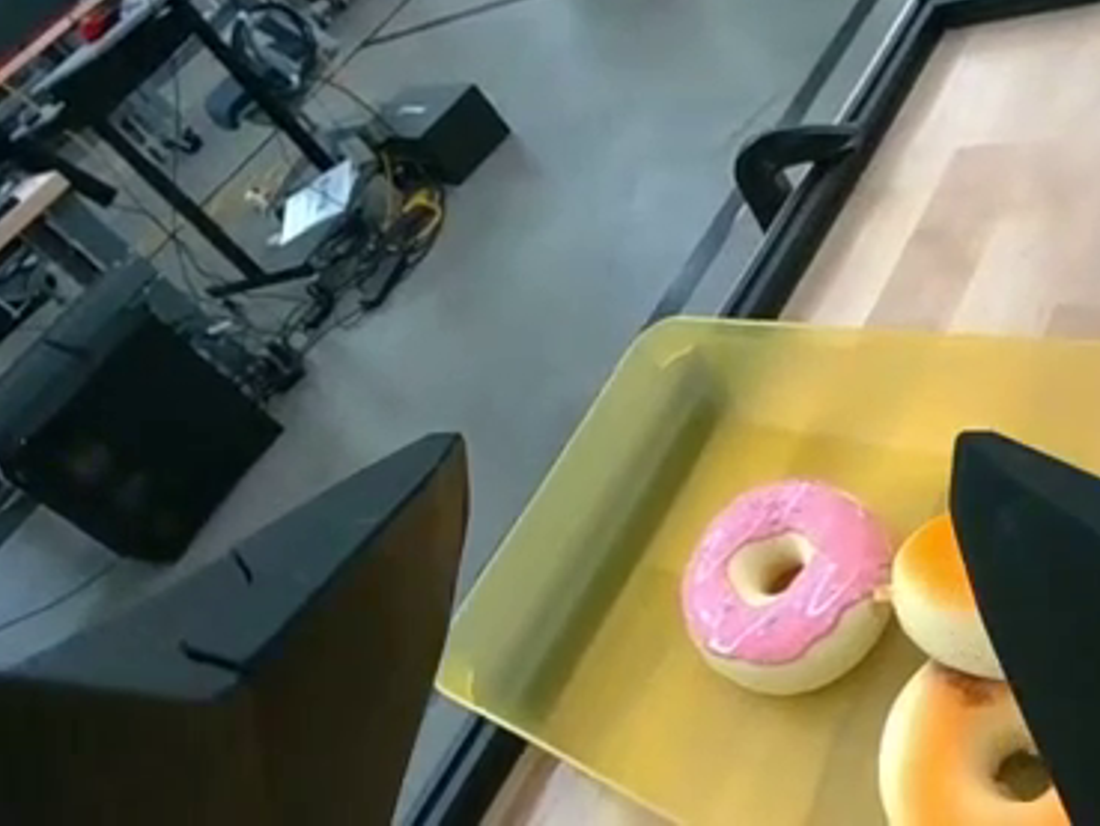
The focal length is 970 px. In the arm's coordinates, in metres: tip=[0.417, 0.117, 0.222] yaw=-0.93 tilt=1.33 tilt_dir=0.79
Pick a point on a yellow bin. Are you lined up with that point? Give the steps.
Yellow bin: pixel (740, 407)
Going straight down, the gripper lands: below the image
Gap right in the image ≈ -0.084 m
Gap up in the image ≈ 0.259 m
Image right, in the arm's axes = (cos(yaw), sin(yaw)) = (cos(-0.93), sin(-0.93)) = (0.598, -0.802)
Image up, in the arm's axes = (-sin(yaw), cos(yaw)) = (0.802, 0.598)
Move = gap right × image right + gap up × image up = -0.084 × (0.598, -0.802) + 0.259 × (0.802, 0.598) = (0.157, 0.222) m
Target = tip + move = (0.417, 0.117) + (0.157, 0.222) = (0.574, 0.339) m
Length of the move = √(0.157² + 0.222²) = 0.272 m
Lined up (within 0.02 m)? 0.272 ≥ 0.02, so no
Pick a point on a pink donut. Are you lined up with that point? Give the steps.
Pink donut: pixel (785, 574)
Going straight down, the gripper lands: below the image
Gap right in the image ≈ -0.074 m
Gap up in the image ≈ 0.160 m
Image right, in the arm's axes = (cos(yaw), sin(yaw)) = (cos(-0.93), sin(-0.93)) = (0.598, -0.802)
Image up, in the arm's axes = (-sin(yaw), cos(yaw)) = (0.802, 0.598)
Move = gap right × image right + gap up × image up = -0.074 × (0.598, -0.802) + 0.160 × (0.802, 0.598) = (0.084, 0.155) m
Target = tip + move = (0.417, 0.117) + (0.084, 0.155) = (0.501, 0.272) m
Length of the move = √(0.084² + 0.155²) = 0.176 m
Lined up (within 0.02 m)? 0.176 ≥ 0.02, so no
